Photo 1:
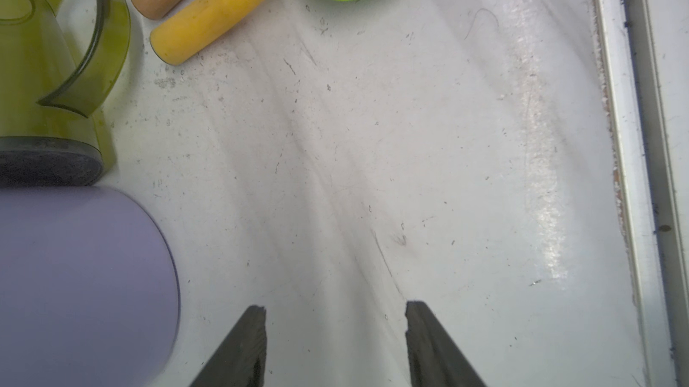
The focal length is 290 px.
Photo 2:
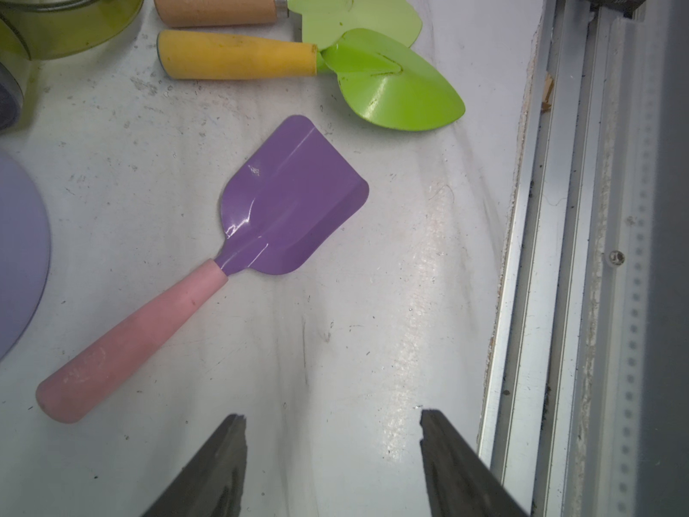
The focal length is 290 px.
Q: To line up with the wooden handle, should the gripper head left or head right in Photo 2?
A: left
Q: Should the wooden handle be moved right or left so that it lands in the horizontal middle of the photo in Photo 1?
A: right
